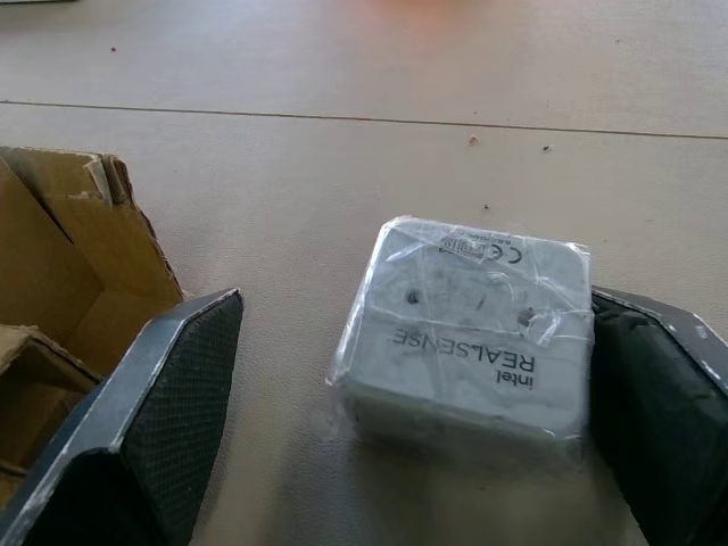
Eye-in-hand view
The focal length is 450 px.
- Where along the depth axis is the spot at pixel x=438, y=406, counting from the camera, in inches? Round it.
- Approx. 3 in
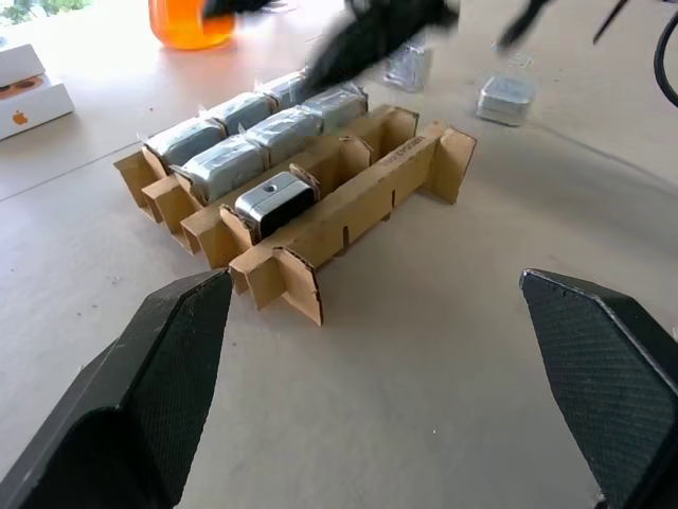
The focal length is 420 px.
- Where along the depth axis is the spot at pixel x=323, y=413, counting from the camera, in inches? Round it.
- Approx. 7 in
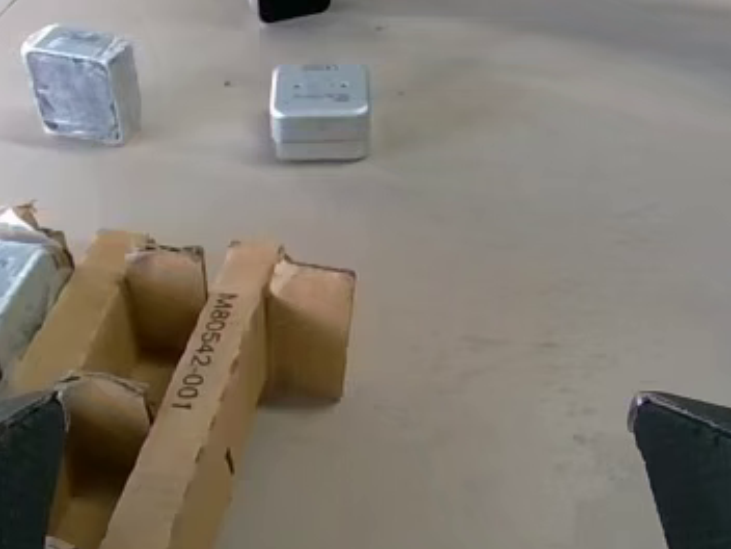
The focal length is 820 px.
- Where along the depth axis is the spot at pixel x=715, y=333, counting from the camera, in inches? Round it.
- Approx. 11 in
